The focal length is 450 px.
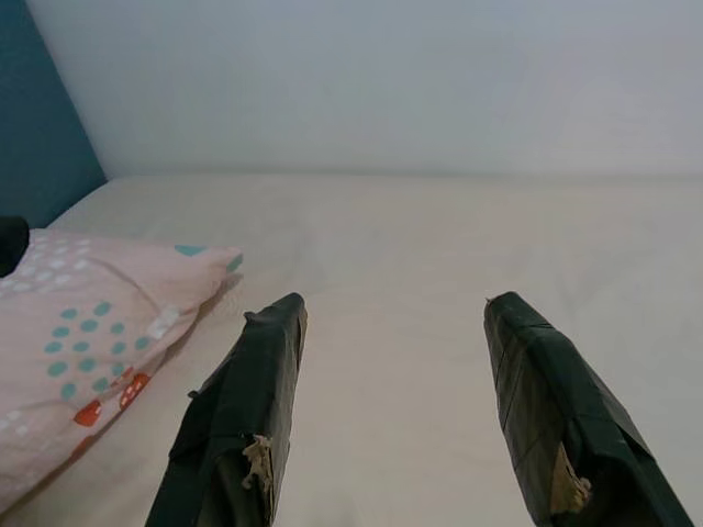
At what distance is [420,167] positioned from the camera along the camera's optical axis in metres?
0.85

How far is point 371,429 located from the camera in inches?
16.73

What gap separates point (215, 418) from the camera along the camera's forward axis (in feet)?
0.21

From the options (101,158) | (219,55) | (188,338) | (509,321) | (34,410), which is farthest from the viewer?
(101,158)

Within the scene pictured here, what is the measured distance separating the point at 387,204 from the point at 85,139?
2.129 feet

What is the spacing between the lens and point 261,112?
0.85 metres

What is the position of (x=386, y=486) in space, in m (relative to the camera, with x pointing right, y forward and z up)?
(0.030, 0.380, -0.195)

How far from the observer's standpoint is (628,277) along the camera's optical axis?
22.96 inches

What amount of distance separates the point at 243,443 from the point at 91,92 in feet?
3.38

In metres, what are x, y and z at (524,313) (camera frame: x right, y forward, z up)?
(0.035, 0.089, -0.011)

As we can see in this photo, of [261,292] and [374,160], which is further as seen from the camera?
[374,160]

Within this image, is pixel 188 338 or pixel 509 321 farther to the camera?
pixel 188 338

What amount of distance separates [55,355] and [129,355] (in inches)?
2.58

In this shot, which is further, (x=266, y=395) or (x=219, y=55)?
(x=219, y=55)

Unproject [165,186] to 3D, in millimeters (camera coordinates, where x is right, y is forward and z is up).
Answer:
(-378, 904, 148)

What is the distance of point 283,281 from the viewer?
2.045ft

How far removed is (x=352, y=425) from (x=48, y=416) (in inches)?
10.97

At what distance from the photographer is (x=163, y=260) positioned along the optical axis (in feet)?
1.69

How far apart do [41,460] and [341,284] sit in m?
0.37

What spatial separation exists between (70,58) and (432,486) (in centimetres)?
97.1

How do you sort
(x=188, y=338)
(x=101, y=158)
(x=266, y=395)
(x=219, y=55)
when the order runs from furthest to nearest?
(x=101, y=158)
(x=219, y=55)
(x=188, y=338)
(x=266, y=395)

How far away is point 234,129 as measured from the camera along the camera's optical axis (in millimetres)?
873

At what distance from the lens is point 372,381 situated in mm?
470
